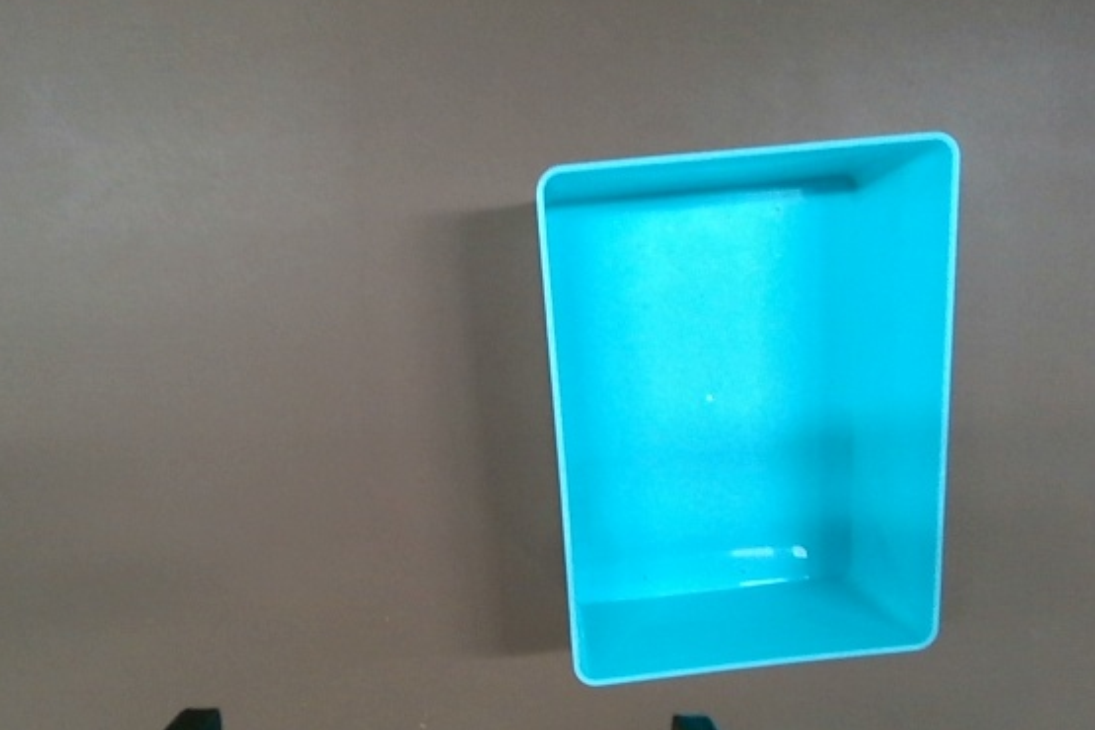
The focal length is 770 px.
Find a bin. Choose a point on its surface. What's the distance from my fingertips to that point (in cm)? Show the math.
Where the fingertips would meet: pixel (453, 729), depth: about 16.4 cm
Bin: pixel (746, 397), depth: about 55.9 cm
Forward = object depth - fingertip depth = 55.9 - 16.4 = 39.5 cm
Right of the fingertips: about 18.9 cm
Down from the fingertips: about -9.9 cm
Total distance = sqrt(forward^2 + right^2 + down^2) = sqrt(39.5^2 + 18.9^2 + (-9.9)^2) = 44.9 cm
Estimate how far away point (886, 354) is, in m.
0.543
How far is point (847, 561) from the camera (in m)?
0.593
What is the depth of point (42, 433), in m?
0.542
